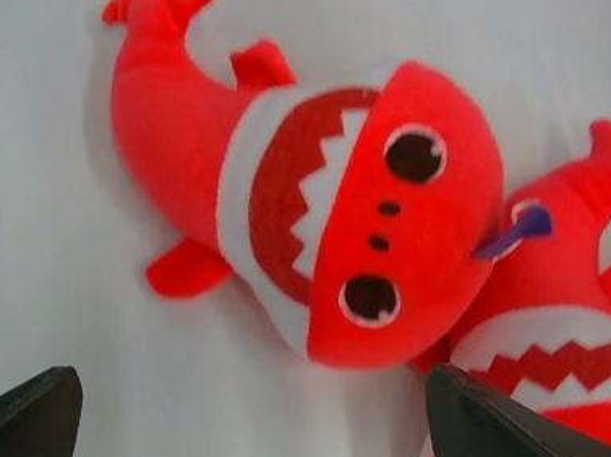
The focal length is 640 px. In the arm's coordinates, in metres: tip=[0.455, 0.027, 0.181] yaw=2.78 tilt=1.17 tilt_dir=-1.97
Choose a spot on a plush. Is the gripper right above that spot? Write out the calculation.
Plush: pixel (347, 193)
Where the gripper would land: (228, 439)
Gap right in the image ≈ 0.041 m
Gap up in the image ≈ 0.084 m
Image right, in the arm's axes = (cos(yaw), sin(yaw)) = (cos(2.78), sin(2.78)) = (-0.935, 0.354)
Image up, in the arm's axes = (-sin(yaw), cos(yaw)) = (-0.354, -0.935)
Move = gap right × image right + gap up × image up = 0.041 × (-0.935, 0.354) + 0.084 × (-0.354, -0.935) = (-0.068, -0.064) m
New position = tip + move = (0.455, 0.027) + (-0.068, -0.064) = (0.387, -0.037) m
Length of the move = √((-0.068)² + (-0.064)²) = 0.093 m
Lined up (within 0.02 m)? 0.093 ≥ 0.02, so no
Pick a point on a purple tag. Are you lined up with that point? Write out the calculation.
Purple tag: pixel (535, 222)
Where the gripper would land: (228, 439)
Gap right in the image ≈ 0.112 m
Gap up in the image ≈ 0.073 m
Image right, in the arm's axes = (cos(yaw), sin(yaw)) = (cos(2.78), sin(2.78)) = (-0.935, 0.354)
Image up, in the arm's axes = (-sin(yaw), cos(yaw)) = (-0.354, -0.935)
Move = gap right × image right + gap up × image up = 0.112 × (-0.935, 0.354) + 0.073 × (-0.354, -0.935) = (-0.131, -0.029) m
New position = tip + move = (0.455, 0.027) + (-0.131, -0.029) = (0.324, -0.002) m
Length of the move = √((-0.131)² + (-0.029)²) = 0.134 m
Lined up (within 0.02 m)? 0.134 ≥ 0.02, so no
